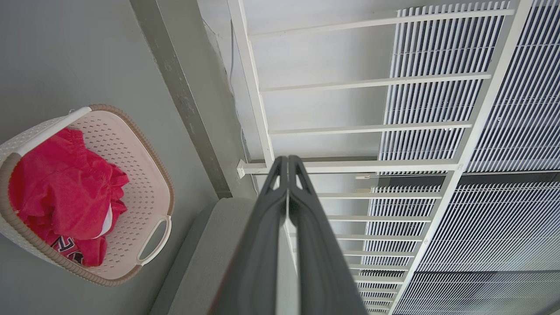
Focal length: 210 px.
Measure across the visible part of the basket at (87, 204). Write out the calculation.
Real size ≈ 25.5 cm
Edge pixels: (87, 106), (87, 279)
Size in the image = 279 − 106 = 173 px
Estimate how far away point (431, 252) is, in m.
1.302
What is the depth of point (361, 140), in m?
1.113
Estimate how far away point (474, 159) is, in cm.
97.3
